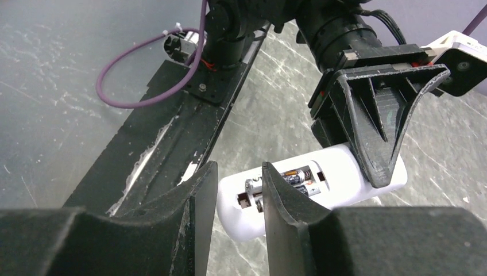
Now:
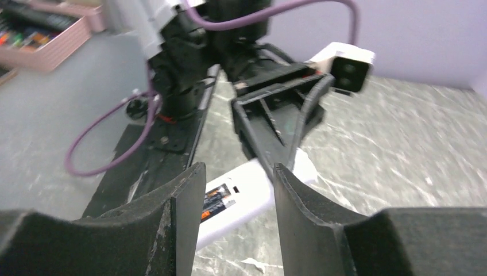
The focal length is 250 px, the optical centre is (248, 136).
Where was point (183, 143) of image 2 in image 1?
[221, 95]
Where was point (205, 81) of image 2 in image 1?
[255, 33]
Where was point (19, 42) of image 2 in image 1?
out of view
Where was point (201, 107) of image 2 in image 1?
[244, 61]
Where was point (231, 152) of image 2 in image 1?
[268, 117]
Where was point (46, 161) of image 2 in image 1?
[75, 79]
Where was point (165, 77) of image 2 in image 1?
[226, 17]
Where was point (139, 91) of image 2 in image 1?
[181, 26]
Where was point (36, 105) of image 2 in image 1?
[69, 14]
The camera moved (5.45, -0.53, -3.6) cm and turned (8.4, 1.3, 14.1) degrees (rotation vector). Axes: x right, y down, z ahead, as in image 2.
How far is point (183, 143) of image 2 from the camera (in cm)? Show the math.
In image 1: (221, 95)
Lens distortion: small
With the camera's turn undone = (221, 95) rotated by (-8.4, -1.3, -14.1) degrees = (211, 140)
Parallax in x = 211 - 183 = 28 px
Pixels from centre = 211 - 248 = -37 px
Depth = (focal length · move right - pixels from centre · move ahead) / parallax = (250 · 5.45 - (-37) · (-3.6)) / 28 = (1362.5 - 133.2) / 28 = 1229.3 / 28 = 43.9 cm
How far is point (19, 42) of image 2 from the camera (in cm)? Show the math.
In image 1: out of view, so can't triangulate
Depth by eye ≈ 56.5 cm
